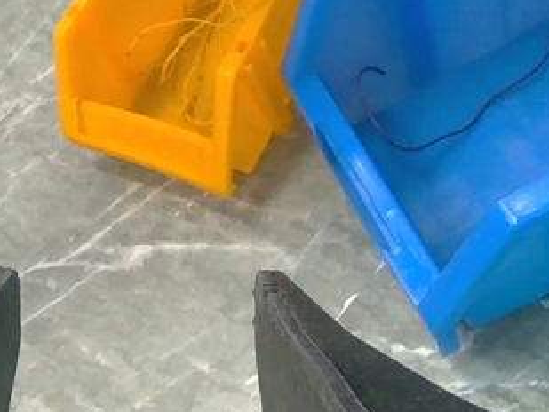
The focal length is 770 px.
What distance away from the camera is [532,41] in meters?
0.41

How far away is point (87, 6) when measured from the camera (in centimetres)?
41.8

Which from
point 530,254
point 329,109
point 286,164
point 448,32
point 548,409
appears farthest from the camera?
point 286,164

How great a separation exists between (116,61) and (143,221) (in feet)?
0.32

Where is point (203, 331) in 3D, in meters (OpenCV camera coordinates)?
(-0.037, 0.064, 0.394)

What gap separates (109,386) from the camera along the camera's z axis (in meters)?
0.39

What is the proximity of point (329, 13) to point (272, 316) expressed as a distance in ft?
0.83

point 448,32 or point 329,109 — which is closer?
point 329,109

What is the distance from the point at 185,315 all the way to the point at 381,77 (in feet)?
0.51

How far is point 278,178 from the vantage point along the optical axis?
42.3cm

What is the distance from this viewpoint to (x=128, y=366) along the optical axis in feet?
1.30

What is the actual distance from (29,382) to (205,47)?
227 mm

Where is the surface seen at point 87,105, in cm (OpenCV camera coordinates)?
(-10.6, -5.7, 42.7)

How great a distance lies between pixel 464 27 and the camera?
0.39 m

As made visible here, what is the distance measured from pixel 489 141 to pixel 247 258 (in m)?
0.13

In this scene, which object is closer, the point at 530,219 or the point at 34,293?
the point at 530,219

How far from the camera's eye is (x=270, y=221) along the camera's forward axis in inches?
16.24

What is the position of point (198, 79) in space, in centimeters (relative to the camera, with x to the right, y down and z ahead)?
(-4.8, -7.8, 46.9)

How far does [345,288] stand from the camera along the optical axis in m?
0.38

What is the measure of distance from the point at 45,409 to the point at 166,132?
16.0 cm

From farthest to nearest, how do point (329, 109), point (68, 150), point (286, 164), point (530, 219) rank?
point (68, 150) → point (286, 164) → point (329, 109) → point (530, 219)

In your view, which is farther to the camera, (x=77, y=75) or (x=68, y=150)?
(x=68, y=150)

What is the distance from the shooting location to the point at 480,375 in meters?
0.35
